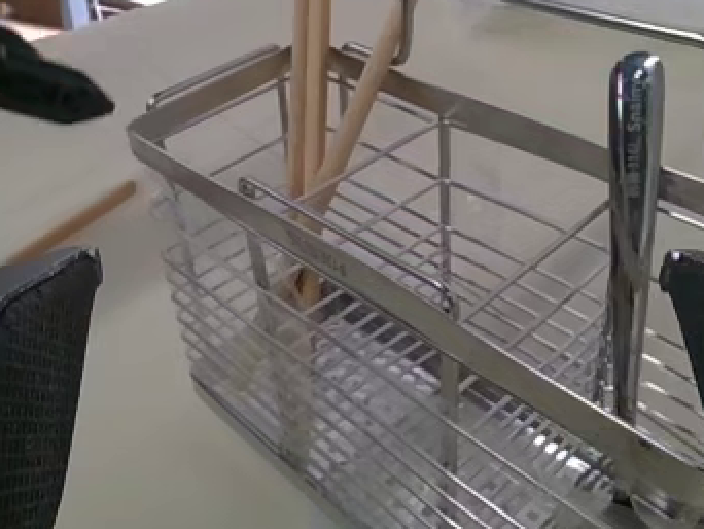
Find the distance between the spot at 134,31 and the spot at 670,283. (Unit: centimetres)
about 70 cm
If I'm looking through this camera, how far away is the spot at 77,390, in centimetres?
about 9 cm
What's the z-distance of the spot at 431,517 from the camera, in centimetres?
about 26 cm
Which of the spot at 134,31 or the spot at 87,243 is the shorter distance from the camera?
the spot at 87,243
depth of the spot at 330,412 relative to the spot at 608,422, how much more
(Unit: centimetres)
about 12 cm
